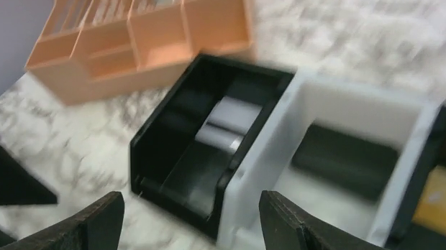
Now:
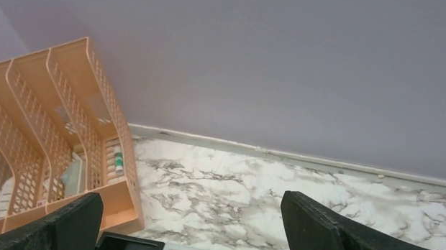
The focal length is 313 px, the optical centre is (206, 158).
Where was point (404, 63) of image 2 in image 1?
out of view
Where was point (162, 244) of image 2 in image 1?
[292, 73]
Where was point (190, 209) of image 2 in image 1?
[332, 48]
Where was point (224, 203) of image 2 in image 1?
[394, 42]
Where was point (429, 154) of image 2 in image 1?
out of view
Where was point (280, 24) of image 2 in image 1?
out of view
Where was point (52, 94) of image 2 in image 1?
out of view
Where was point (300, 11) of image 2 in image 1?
out of view
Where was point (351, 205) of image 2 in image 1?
out of view
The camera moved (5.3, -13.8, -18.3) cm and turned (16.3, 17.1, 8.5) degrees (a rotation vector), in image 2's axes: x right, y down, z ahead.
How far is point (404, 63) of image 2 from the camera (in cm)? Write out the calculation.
In image 1: out of view, so can't triangulate
Estimated depth ≈ 47.3 cm
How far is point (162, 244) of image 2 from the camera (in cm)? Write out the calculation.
In image 1: (292, 73)
Lens distortion: small
Corrected for the turn = (292, 73) rotated by (-16.3, -17.1, -8.5) degrees = (189, 161)
Parallax in y = 161 - 244 = -83 px
Pixels from centre = 161 - 158 = 3 px
Depth = (focal length × move down - pixels from centre × move ahead) / parallax = (313 × (-13.8) - 3 × (-18.3)) / (-83) = (-4319.4 - (-54.9)) / (-83) = -4264.5 / (-83) = 51.4 cm
